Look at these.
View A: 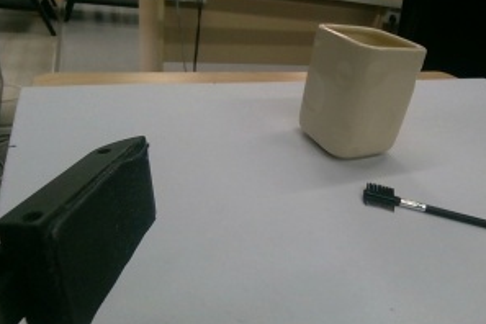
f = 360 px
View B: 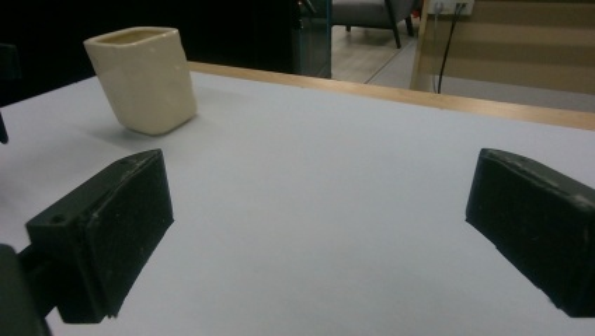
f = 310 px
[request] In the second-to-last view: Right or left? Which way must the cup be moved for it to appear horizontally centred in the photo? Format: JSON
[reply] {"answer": "left"}
